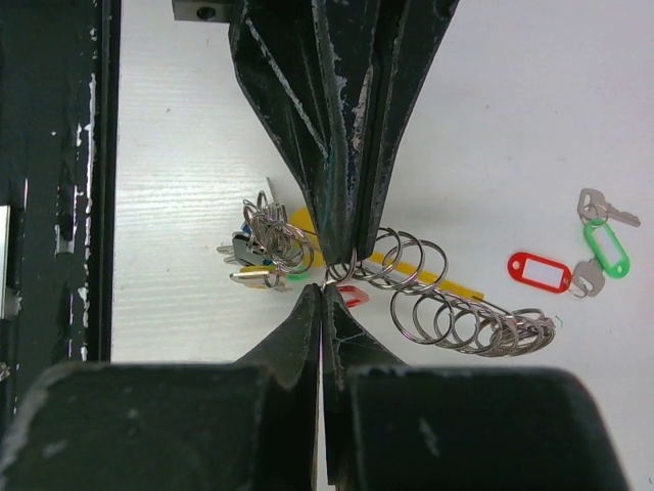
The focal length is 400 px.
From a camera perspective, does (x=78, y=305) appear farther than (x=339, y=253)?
Yes

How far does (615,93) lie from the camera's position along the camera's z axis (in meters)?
0.317

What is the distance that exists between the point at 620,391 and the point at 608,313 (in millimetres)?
55

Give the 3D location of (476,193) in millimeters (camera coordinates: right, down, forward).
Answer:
(109, -38, 289)

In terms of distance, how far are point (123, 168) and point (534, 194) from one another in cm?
29.1

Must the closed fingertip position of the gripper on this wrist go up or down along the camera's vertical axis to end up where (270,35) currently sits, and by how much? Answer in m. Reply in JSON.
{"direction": "up", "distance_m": 0.079}

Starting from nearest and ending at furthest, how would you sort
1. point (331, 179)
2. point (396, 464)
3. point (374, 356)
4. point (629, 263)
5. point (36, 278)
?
point (396, 464), point (374, 356), point (331, 179), point (36, 278), point (629, 263)

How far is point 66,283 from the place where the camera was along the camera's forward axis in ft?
0.804

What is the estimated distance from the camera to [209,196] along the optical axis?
0.265m

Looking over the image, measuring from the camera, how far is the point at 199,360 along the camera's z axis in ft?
0.821

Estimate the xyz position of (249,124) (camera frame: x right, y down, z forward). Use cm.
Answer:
(-5.3, -8.5, 27.6)

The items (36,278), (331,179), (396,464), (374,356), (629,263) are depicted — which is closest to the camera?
(396,464)

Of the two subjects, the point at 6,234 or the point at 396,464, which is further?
the point at 6,234

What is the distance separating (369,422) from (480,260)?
27.1cm

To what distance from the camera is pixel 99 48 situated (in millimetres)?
269

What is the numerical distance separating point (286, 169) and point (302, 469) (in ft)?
0.748

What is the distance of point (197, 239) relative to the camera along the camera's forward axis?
10.26 inches

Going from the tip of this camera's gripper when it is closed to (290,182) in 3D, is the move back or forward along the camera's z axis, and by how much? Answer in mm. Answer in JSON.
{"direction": "forward", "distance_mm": 124}

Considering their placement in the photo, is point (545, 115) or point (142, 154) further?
point (545, 115)

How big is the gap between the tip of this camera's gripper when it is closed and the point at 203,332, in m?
0.134

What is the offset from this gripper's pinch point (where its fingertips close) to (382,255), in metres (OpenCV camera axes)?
(0.039, -0.011, 0.118)

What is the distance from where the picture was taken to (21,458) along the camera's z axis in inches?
1.18

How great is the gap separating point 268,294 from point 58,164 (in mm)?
159

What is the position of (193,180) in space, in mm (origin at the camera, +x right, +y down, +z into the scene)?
(-89, -44, 266)

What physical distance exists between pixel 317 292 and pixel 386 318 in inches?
5.67

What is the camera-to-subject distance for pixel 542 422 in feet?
0.104

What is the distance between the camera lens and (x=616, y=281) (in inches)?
11.57
